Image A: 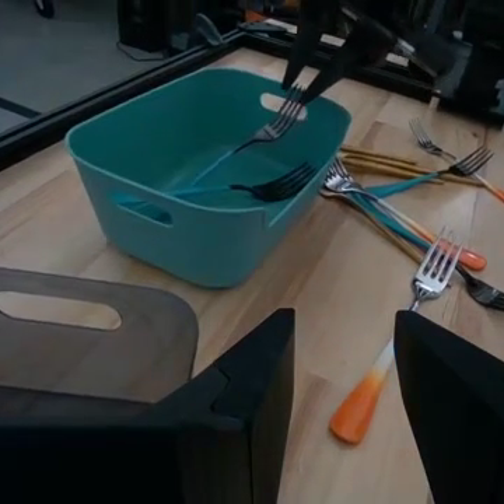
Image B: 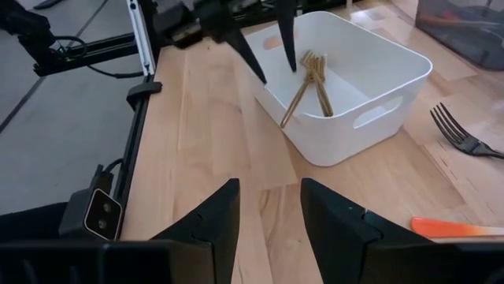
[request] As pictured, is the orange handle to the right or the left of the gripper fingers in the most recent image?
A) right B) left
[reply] A
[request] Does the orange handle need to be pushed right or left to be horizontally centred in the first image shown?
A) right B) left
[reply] B
